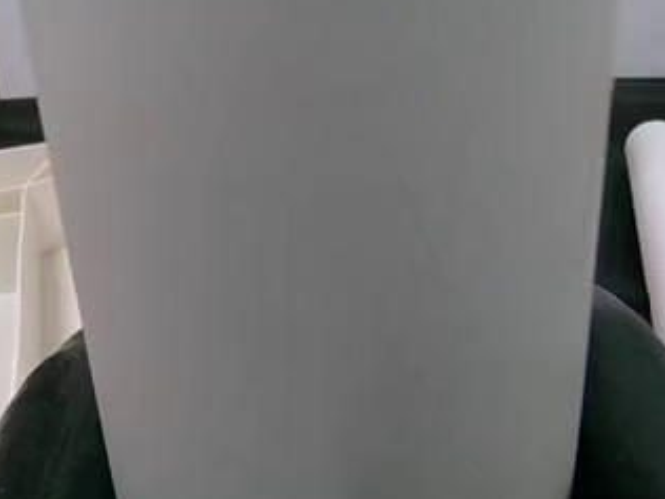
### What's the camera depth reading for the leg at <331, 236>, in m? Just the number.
0.052

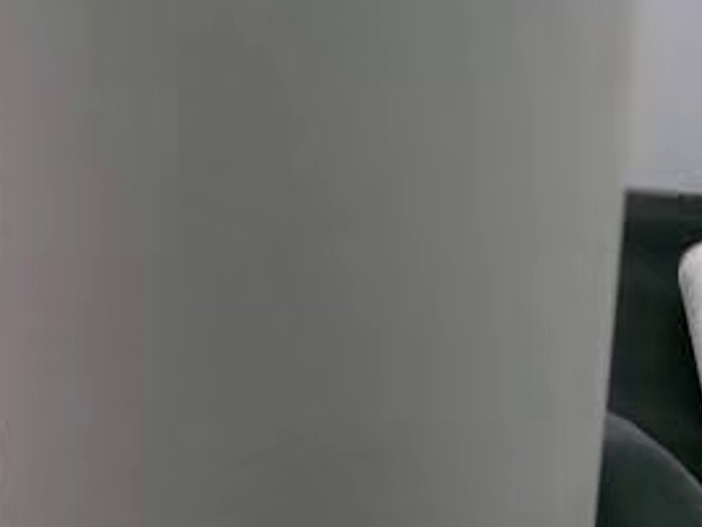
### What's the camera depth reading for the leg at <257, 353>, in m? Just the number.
0.052

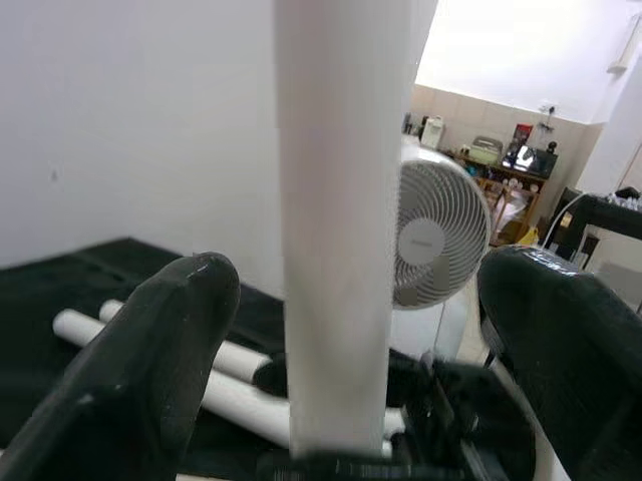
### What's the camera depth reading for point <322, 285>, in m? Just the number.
0.099

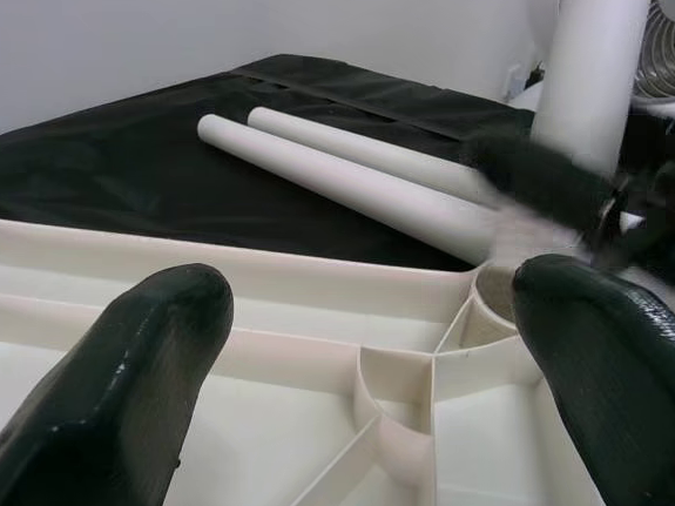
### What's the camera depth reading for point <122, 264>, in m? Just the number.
0.266

